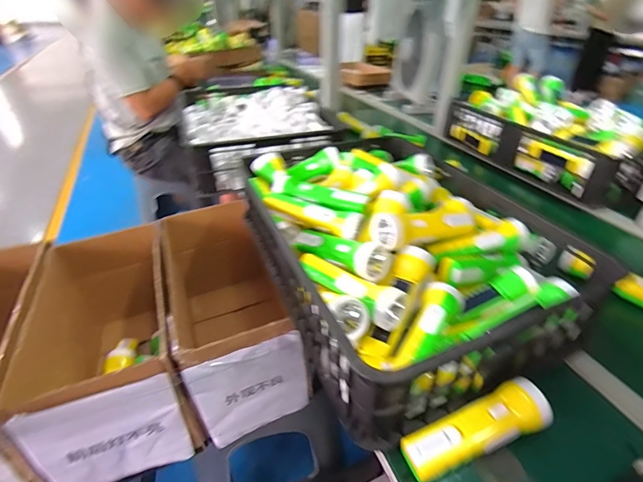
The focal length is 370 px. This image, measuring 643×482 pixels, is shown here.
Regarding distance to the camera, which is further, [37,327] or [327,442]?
[327,442]

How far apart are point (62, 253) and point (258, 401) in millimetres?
513

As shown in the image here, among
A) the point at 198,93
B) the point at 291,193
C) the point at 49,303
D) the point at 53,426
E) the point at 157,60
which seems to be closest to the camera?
the point at 53,426

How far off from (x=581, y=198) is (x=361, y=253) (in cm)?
72.8

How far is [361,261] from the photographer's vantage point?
1.655 ft

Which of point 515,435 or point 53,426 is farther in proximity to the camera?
point 53,426

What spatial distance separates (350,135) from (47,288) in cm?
76.7

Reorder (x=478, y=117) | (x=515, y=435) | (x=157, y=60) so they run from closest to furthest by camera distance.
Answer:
(x=515, y=435) < (x=478, y=117) < (x=157, y=60)

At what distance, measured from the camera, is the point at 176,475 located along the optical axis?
1.065 meters

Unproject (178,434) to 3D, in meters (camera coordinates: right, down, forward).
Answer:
(-0.233, 0.318, 0.615)

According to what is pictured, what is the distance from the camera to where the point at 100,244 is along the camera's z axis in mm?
807

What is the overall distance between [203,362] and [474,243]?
461mm

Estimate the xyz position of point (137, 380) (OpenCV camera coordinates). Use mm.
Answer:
(-256, 196, 528)

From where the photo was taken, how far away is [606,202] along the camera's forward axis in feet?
2.913

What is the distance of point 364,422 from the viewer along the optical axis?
16.56 inches

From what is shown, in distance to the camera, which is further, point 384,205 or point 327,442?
point 327,442

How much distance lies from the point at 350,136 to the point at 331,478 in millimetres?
845

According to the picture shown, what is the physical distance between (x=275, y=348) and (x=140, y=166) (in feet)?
4.354

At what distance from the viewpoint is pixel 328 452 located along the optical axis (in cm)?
96.8

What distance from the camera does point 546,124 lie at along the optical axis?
0.988m

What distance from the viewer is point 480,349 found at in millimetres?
392

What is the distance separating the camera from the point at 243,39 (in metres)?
2.067

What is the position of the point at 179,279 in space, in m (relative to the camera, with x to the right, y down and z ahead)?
(-0.366, 0.099, 0.974)
